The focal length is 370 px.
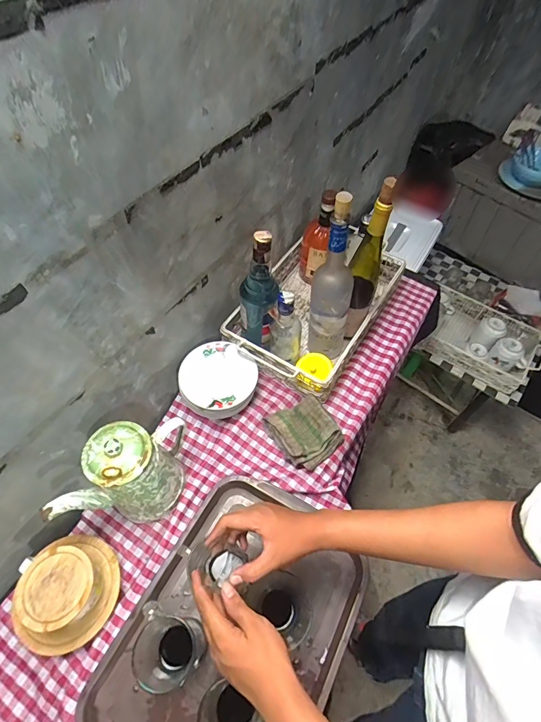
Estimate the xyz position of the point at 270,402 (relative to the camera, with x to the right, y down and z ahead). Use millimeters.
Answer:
(1, 85, 754)

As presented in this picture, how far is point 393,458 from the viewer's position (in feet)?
4.941

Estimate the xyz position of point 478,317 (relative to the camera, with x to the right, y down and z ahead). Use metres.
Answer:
(0.771, -0.159, 1.365)

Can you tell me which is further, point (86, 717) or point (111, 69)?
point (86, 717)

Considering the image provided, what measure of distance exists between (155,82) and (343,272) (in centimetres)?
37.1

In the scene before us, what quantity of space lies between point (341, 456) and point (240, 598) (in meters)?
0.335

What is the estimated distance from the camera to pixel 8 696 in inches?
21.28

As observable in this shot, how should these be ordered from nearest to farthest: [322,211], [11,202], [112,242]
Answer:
[11,202], [112,242], [322,211]

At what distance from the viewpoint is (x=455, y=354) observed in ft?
4.038

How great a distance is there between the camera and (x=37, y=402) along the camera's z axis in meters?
0.484

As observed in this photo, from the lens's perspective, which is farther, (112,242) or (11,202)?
(112,242)

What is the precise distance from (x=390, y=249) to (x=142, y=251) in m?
1.161

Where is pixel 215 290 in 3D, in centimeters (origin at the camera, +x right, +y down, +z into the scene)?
(-11.1, -14.0, 73.9)

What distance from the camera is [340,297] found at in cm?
65.9

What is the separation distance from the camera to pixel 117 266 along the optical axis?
1.621 feet

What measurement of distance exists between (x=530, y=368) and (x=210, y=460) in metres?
1.073

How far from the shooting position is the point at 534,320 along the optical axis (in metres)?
1.330

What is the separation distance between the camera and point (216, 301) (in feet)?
2.505

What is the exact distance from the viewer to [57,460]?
1.868 ft

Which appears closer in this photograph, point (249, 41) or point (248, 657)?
point (248, 657)

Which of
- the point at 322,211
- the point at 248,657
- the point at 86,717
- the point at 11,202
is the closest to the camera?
the point at 11,202

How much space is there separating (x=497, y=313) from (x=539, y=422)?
60.4 centimetres

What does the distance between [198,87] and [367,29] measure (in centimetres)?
47.4
